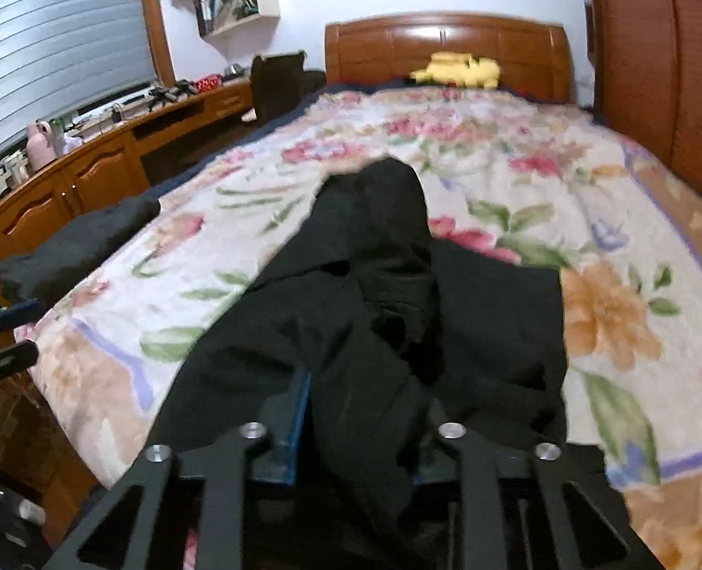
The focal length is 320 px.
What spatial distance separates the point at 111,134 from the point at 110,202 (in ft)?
0.963

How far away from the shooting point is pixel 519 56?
48.71 inches

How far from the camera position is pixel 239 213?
0.564m

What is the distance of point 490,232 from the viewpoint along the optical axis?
41.2cm

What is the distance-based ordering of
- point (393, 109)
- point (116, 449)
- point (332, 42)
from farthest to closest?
point (332, 42), point (393, 109), point (116, 449)

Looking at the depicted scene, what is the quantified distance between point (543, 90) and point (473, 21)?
0.543m

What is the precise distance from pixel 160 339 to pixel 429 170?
557mm

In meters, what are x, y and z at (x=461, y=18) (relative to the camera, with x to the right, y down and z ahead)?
(0.609, -1.470, 1.249)

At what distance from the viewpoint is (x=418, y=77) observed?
1344mm

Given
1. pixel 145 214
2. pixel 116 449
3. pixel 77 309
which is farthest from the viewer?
pixel 145 214

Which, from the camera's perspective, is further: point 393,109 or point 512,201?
point 393,109

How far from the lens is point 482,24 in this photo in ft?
4.015

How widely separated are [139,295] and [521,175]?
2.293 feet

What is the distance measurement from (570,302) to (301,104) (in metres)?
1.588

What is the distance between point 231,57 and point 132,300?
232.7 centimetres

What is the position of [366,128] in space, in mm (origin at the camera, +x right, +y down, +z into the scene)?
(50, -510, 967)

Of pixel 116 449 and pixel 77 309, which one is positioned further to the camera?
pixel 77 309

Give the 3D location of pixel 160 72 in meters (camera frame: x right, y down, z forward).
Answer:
(-1.192, -1.328, 1.421)

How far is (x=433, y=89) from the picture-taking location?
4.379 ft

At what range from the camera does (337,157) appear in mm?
746

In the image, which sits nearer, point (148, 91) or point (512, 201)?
point (512, 201)

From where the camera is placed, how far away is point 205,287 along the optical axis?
1.307 feet

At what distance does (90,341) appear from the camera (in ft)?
1.045
